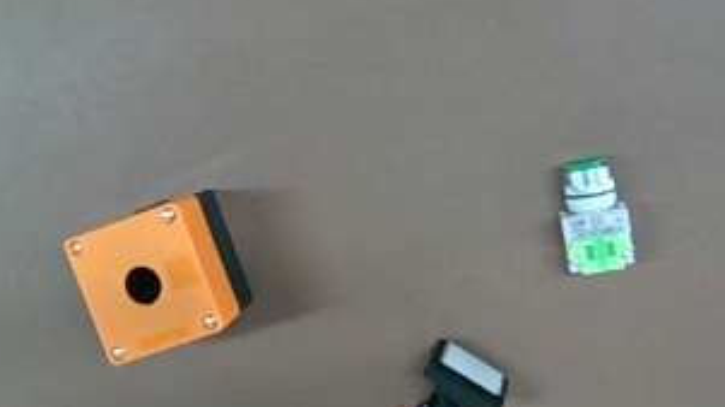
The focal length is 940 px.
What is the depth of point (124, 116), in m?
0.569
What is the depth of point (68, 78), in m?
0.569
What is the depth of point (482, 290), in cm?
56.5
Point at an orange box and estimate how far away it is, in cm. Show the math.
Location: (160, 270)
Opposite edges: (88, 306), (235, 251)
Span in the image = √((235 - 88)² + (306 - 251)²) = 157 px
Real span ≈ 8.7 cm
Distance = focal length · real span / span in the image = 940 · 8.7 / 157 = 52.1 cm
